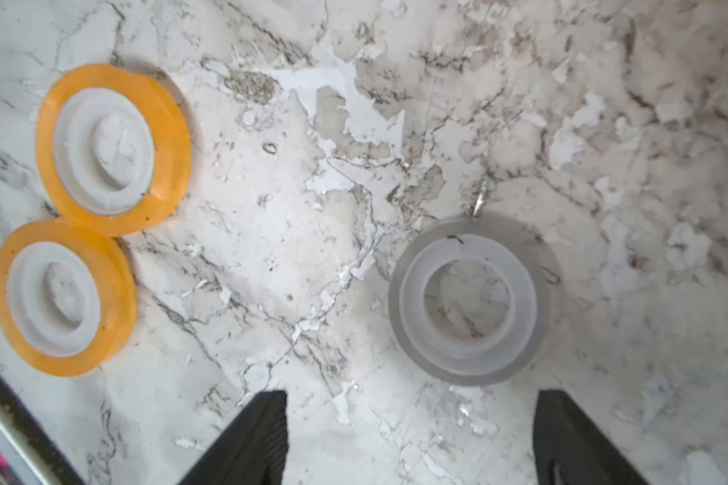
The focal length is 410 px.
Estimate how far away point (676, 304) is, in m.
0.116
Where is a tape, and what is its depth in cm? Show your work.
Position in the image: (112, 146)
Opposite edges: (35, 150), (190, 150)
Size in the image = 190 − 35 = 155 px
True size ≈ 5.5 cm
Depth = focal length × true size ÷ size in the image = 410 × 5.5 ÷ 155 = 14.5 cm
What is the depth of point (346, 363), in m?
0.135
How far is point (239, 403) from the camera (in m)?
0.144
